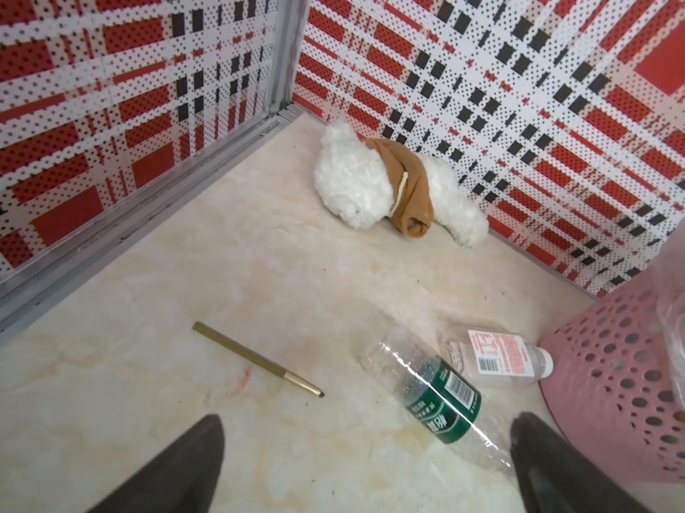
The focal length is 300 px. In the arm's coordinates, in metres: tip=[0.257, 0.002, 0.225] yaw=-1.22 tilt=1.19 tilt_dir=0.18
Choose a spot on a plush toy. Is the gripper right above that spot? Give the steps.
Plush toy: pixel (365, 183)
Going straight down, the gripper lands at: (266, 487)
Offset right in the picture ≈ 0.053 m
Offset up in the picture ≈ 0.299 m
Picture right, in the arm's axes = (cos(yaw), sin(yaw)) = (cos(-1.22), sin(-1.22)) = (0.344, -0.939)
Picture up, in the arm's axes = (-sin(yaw), cos(yaw)) = (0.939, 0.344)
Move = offset right × picture right + offset up × picture up = 0.053 × (0.344, -0.939) + 0.299 × (0.939, 0.344) = (0.299, 0.053) m
Goal = tip + move = (0.257, 0.002) + (0.299, 0.053) = (0.556, 0.055) m
Length of the move = √(0.299² + 0.053²) = 0.304 m
Lined up (within 0.02 m)? 0.304 ≥ 0.02, so no
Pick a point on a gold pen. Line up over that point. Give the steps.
Gold pen: pixel (257, 358)
Going straight down, the gripper lands at: (266, 487)
Offset right in the picture ≈ -0.029 m
Offset up in the picture ≈ 0.098 m
Picture right, in the arm's axes = (cos(yaw), sin(yaw)) = (cos(-1.22), sin(-1.22)) = (0.344, -0.939)
Picture up, in the arm's axes = (-sin(yaw), cos(yaw)) = (0.939, 0.344)
Move = offset right × picture right + offset up × picture up = -0.029 × (0.344, -0.939) + 0.098 × (0.939, 0.344) = (0.082, 0.061) m
Goal = tip + move = (0.257, 0.002) + (0.082, 0.061) = (0.339, 0.063) m
Length of the move = √(0.082² + 0.061²) = 0.102 m
Already lined up (within 0.02 m)? 0.102 ≥ 0.02, so no
